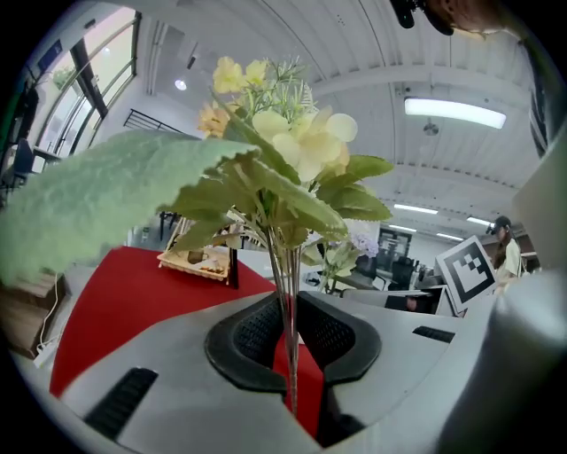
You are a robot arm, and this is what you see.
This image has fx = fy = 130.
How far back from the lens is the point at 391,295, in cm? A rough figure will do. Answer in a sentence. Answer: In this image, the depth of the point at 391,295 is roughly 11 centimetres.
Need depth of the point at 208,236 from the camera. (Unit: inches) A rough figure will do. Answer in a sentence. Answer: The point at 208,236 sits 3 inches from the camera.
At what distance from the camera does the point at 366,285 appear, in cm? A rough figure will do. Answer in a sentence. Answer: The estimated depth of the point at 366,285 from the camera is 134 centimetres.
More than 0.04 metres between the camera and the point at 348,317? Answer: yes
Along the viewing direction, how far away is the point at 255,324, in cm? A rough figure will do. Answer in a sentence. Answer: From where the picture was taken, the point at 255,324 is about 7 centimetres away.
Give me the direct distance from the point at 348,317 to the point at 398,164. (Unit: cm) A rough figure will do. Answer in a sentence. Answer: The estimated distance from the point at 398,164 to the point at 348,317 is 330 centimetres.
